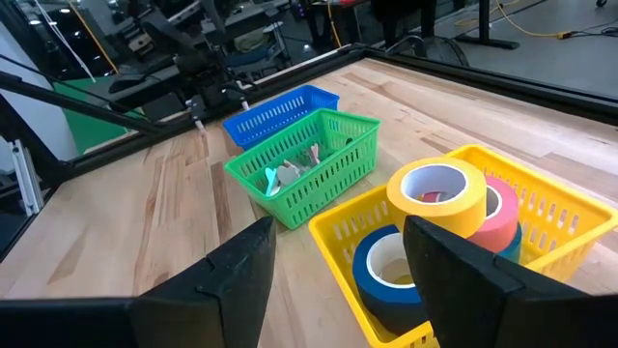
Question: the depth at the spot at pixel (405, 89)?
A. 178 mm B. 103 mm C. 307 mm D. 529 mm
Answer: D.

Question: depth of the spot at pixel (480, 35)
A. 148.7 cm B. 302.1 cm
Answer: B.

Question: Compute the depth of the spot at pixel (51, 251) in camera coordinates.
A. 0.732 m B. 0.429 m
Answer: B.

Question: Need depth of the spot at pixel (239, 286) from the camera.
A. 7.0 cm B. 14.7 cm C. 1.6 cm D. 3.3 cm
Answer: A.

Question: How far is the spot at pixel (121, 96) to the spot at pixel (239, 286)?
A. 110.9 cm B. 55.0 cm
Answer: A.

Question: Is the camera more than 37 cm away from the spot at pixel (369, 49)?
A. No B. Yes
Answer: B.

